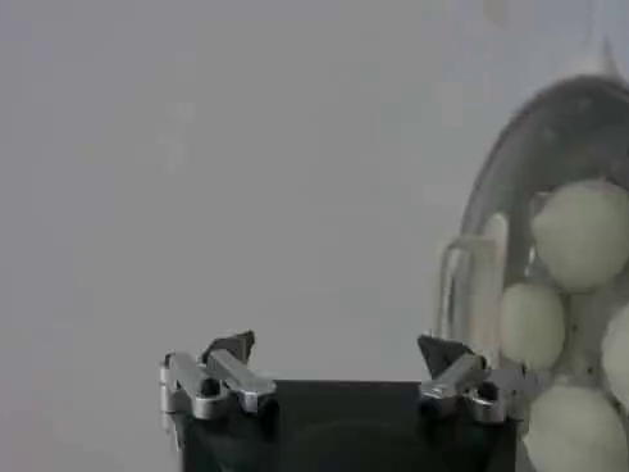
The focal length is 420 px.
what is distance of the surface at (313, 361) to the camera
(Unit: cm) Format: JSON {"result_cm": 62.1}
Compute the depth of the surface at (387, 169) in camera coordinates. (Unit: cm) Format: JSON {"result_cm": 60.8}
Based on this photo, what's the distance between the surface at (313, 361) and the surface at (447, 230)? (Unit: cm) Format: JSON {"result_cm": 27.3}
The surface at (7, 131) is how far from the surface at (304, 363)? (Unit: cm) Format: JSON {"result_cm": 54.1}
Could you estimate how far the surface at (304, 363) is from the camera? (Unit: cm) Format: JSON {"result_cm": 62.1}
